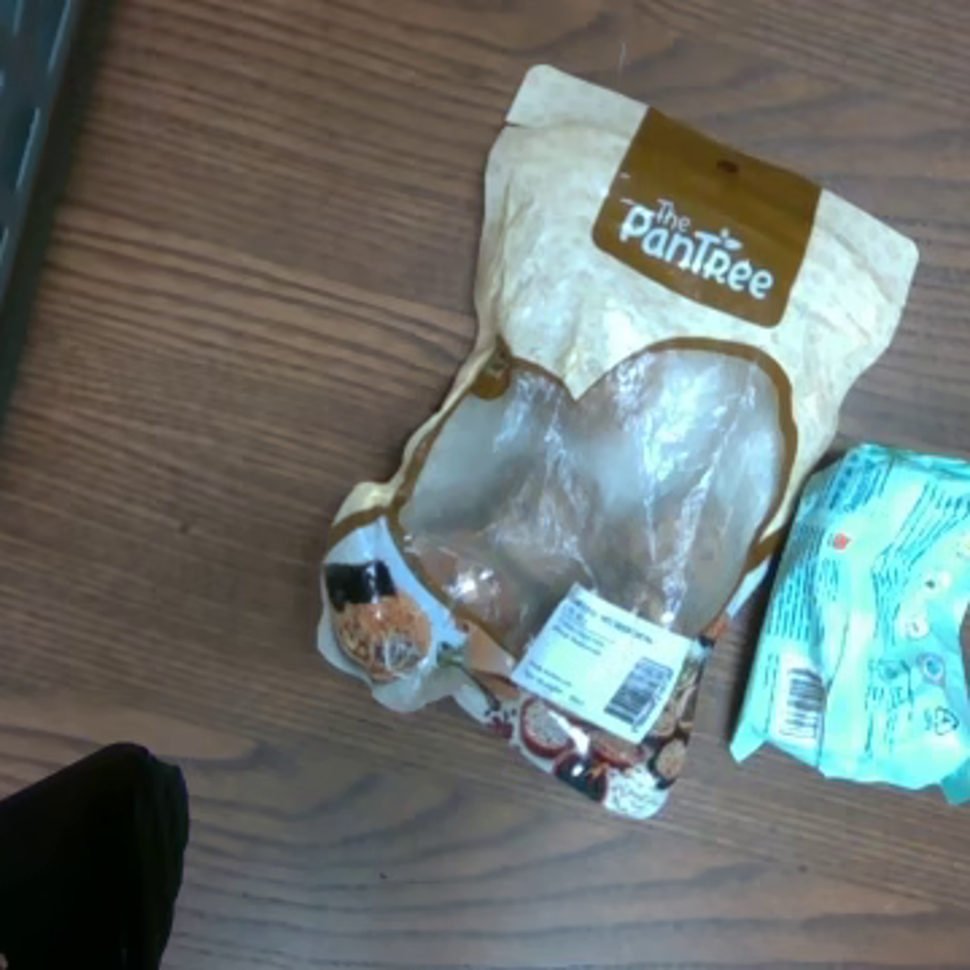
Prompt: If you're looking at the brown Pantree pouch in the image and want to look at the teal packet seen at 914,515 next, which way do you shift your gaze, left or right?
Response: Right

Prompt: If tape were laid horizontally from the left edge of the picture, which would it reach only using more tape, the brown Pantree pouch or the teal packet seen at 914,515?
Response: The teal packet

